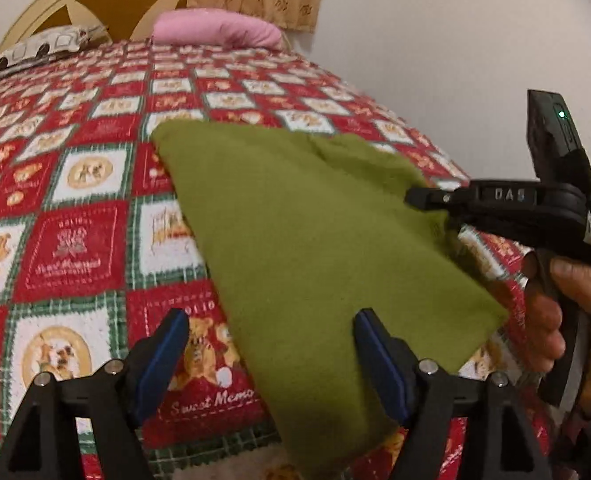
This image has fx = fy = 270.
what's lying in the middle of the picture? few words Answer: a piece of olive-green cloth
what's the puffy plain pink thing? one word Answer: Pillow
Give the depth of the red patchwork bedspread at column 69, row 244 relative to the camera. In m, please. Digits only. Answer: 0.148
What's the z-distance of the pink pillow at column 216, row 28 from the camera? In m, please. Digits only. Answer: 0.780
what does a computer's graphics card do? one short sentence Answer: It renders the images that are shown on the screen.
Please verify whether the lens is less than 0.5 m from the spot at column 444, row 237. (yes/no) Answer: yes
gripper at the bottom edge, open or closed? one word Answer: Open
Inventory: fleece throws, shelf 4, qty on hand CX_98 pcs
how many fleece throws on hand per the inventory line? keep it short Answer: CX_98 pcs
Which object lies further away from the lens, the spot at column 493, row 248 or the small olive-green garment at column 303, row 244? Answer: spot at column 493, row 248
